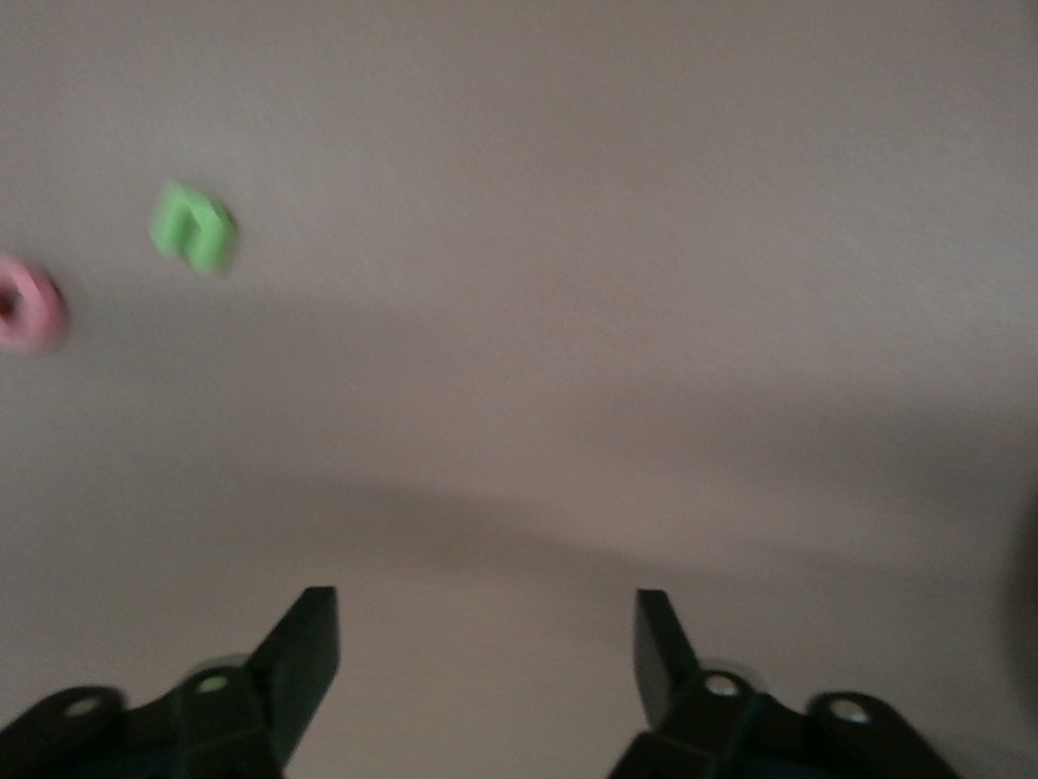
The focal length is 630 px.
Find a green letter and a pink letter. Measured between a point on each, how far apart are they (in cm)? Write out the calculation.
Green letter: pixel (192, 224), depth ≈ 23.8 cm
Pink letter: pixel (28, 302), depth ≈ 24.2 cm
Offset in the image plane ≈ 7.2 cm
Depth offset = 24.2 - 23.8 = 0.4 cm
Straight-line distance = √(offset in the image plane² + depth offset²) = √(7.2² + 0.4²) = 7.2 cm
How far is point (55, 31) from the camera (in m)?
0.233
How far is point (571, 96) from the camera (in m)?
0.222
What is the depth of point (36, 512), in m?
0.265
